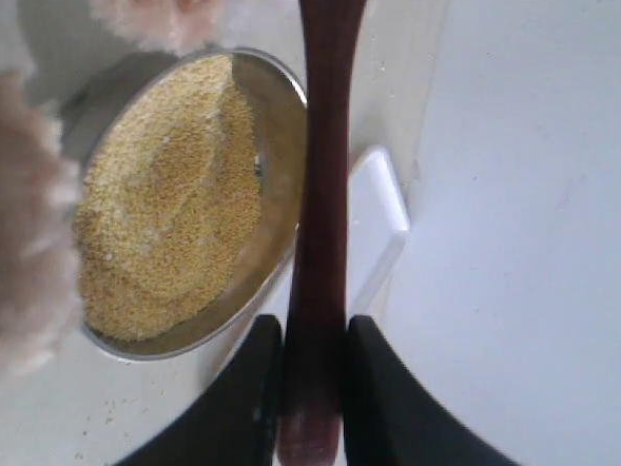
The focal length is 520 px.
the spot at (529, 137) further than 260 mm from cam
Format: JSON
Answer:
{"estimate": true}
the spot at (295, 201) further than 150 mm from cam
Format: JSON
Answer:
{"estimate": true}
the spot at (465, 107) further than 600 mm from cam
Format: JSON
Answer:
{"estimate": false}
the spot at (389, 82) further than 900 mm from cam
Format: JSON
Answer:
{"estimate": false}
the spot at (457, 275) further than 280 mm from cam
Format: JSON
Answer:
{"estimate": true}
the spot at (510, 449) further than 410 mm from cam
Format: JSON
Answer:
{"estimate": true}
